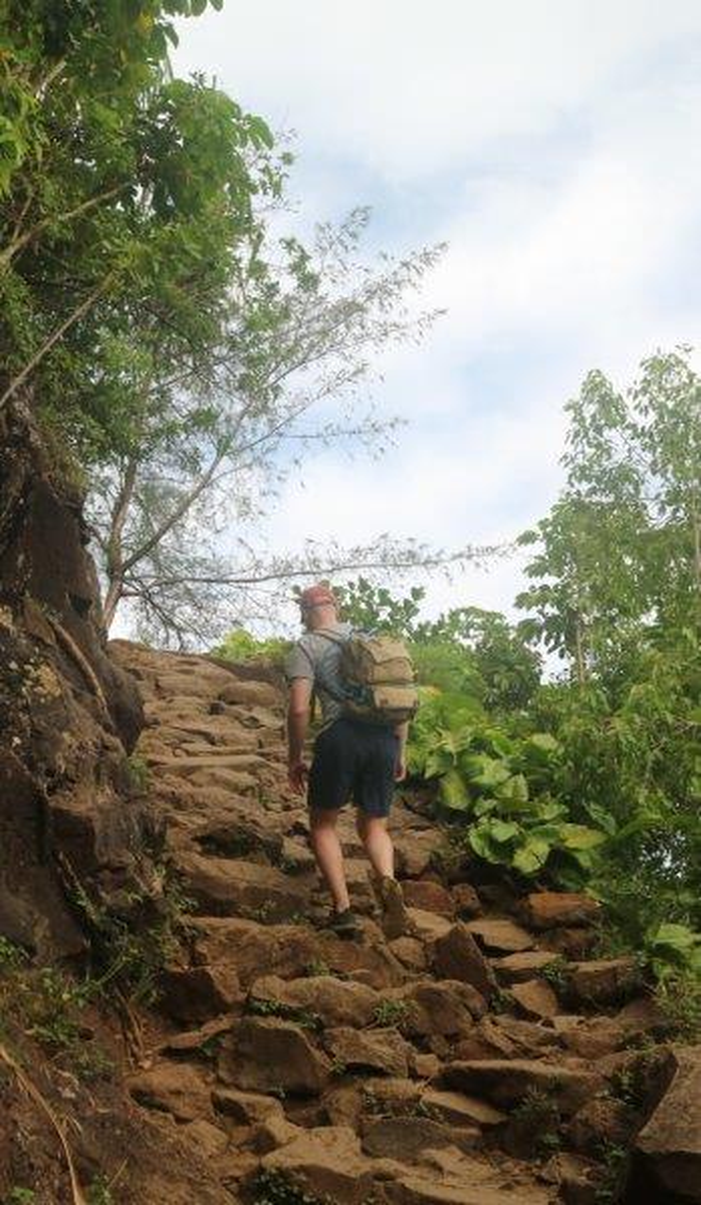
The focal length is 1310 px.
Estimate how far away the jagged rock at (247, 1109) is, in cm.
560.9
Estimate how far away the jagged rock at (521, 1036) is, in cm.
652.3
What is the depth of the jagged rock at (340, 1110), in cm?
568.8
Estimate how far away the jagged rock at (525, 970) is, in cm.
750.4
